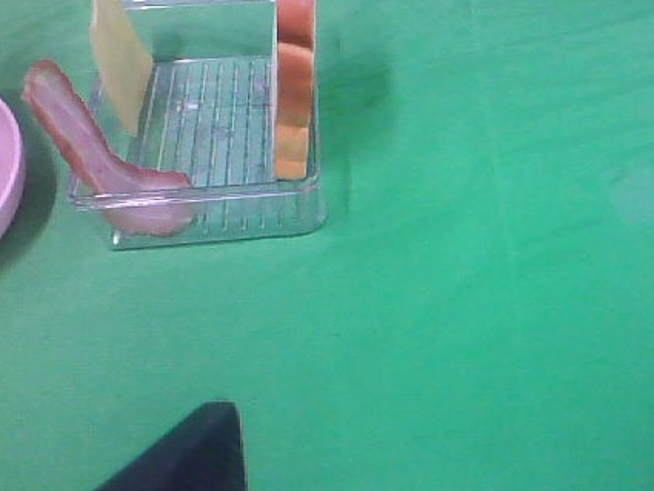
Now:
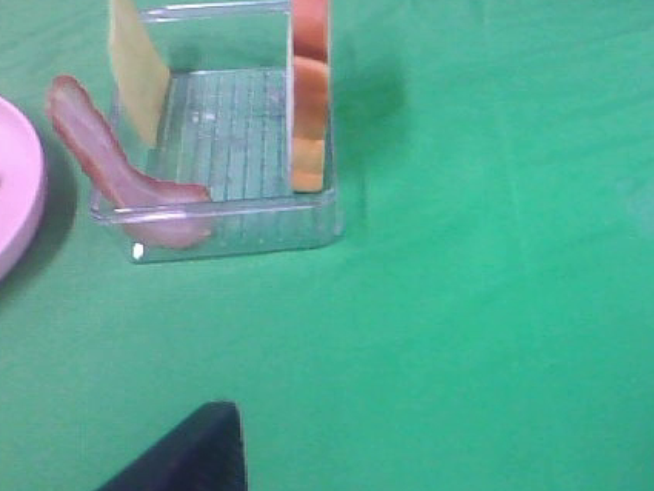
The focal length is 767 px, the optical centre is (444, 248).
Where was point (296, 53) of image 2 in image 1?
[280, 39]
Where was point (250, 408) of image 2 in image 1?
[232, 396]
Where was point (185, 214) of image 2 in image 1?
[166, 200]
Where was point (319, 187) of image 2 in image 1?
[302, 174]
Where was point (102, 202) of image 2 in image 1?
[81, 188]
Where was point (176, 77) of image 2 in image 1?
[159, 65]
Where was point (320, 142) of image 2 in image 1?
[304, 130]
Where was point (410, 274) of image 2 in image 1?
[394, 263]
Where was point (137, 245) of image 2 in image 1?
[117, 232]
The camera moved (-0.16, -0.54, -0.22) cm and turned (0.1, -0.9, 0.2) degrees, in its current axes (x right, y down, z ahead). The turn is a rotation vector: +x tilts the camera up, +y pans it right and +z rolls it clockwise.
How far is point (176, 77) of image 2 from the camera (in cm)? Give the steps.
Match in image 1: (159, 65)
Lens distortion: small
With the camera's turn undone = (159, 65) rotated by (-0.1, 0.9, -0.2) degrees = (172, 68)
Shift in y = 68 - 77 = -9 px, too small to triangulate
Depth ≈ 54.7 cm
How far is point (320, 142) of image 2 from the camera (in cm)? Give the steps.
Match in image 1: (304, 130)
Lens distortion: small
With the camera's turn undone = (304, 130) rotated by (-0.1, 0.9, -0.2) degrees = (316, 132)
Shift in y = 132 - 142 = -10 px
Pixels from centre = 132 - 248 = -116 px
Depth = (focal length × move down - pixels from centre × move ahead) / shift = (767 × (-0.54) - (-116) × (-0.22)) / (-10) = (-414.18 - 25.52) / (-10) = -439.7 / (-10) = 44.0 cm
